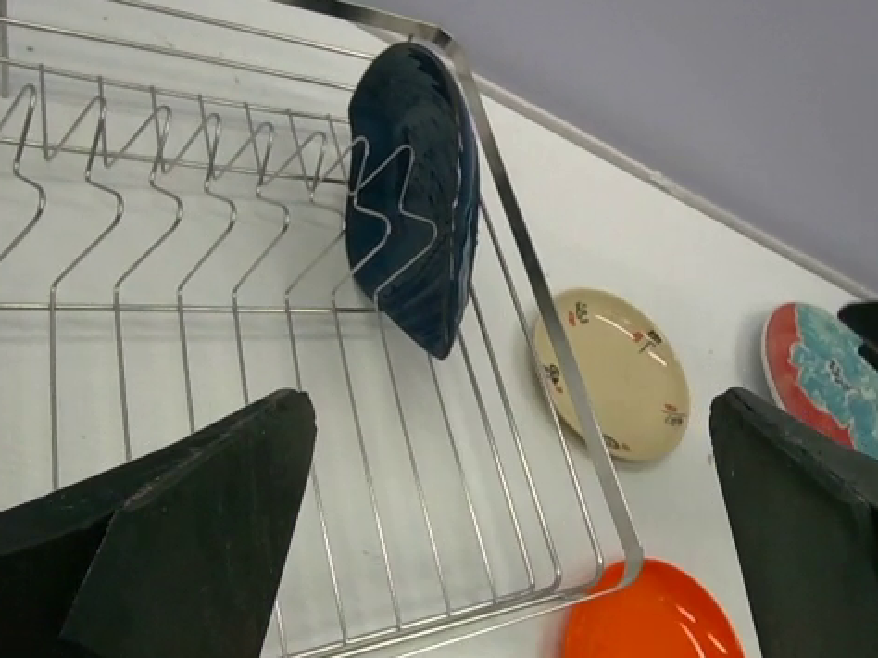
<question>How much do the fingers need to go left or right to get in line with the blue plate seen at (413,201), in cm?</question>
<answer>About 6.7 cm to the left, I think.</answer>
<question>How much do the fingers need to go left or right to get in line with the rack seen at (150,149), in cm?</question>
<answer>About 24.3 cm to the left, I think.</answer>
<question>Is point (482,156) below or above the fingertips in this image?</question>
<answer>Point (482,156) appears above the fingertips in the image.</answer>
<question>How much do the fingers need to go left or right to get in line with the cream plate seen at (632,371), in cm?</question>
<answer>About 8.1 cm to the right, I think.</answer>
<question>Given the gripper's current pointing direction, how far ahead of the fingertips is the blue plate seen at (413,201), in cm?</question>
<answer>It's 23.9 cm.</answer>
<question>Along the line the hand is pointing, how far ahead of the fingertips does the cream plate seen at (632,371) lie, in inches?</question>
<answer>About 10.1 in.</answer>
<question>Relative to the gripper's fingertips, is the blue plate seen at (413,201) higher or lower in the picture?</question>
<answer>The blue plate seen at (413,201) is higher in the picture.</answer>
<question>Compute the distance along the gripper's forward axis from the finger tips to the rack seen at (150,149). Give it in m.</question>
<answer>The rack seen at (150,149) is 0.296 m ahead.</answer>
